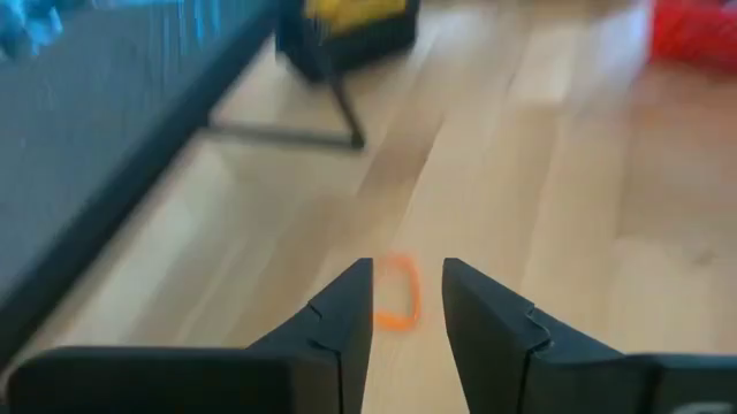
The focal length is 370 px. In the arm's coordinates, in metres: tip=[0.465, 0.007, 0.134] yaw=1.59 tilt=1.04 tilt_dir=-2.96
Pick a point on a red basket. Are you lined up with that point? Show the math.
Red basket: at (694, 24)
Going straight down, the gripper lands at: (454, 385)
Offset right in the picture ≈ 0.199 m
Offset up in the picture ≈ 0.205 m
Picture right, in the arm's axes = (cos(yaw), sin(yaw)) = (cos(1.59), sin(1.59)) = (-0.019, 1.000)
Picture up, in the arm's axes = (-sin(yaw), cos(yaw)) = (-1.000, -0.019)
Move = offset right × picture right + offset up × picture up = 0.199 × (-0.019, 1.000) + 0.205 × (-1.000, -0.019) = (-0.209, 0.195) m
Target = tip + move = (0.465, 0.007) + (-0.209, 0.195) = (0.256, 0.202) m
Length of the move = √((-0.209)² + 0.195²) = 0.286 m
Lined up (within 0.02 m)? 0.286 ≥ 0.02, so no
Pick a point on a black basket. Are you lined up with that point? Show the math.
Black basket: at (380, 39)
Going straight down, the gripper lands at: (454, 385)
Offset right in the picture ≈ -0.026 m
Offset up in the picture ≈ 0.323 m
Picture right, in the arm's axes = (cos(yaw), sin(yaw)) = (cos(1.59), sin(1.59)) = (-0.019, 1.000)
Picture up, in the arm's axes = (-sin(yaw), cos(yaw)) = (-1.000, -0.019)
Move = offset right × picture right + offset up × picture up = -0.026 × (-0.019, 1.000) + 0.323 × (-1.000, -0.019) = (-0.323, -0.032) m
Target = tip + move = (0.465, 0.007) + (-0.323, -0.032) = (0.142, -0.025) m
Length of the move = √((-0.323)² + (-0.032)²) = 0.325 m
Lined up (within 0.02 m)? 0.325 ≥ 0.02, so no
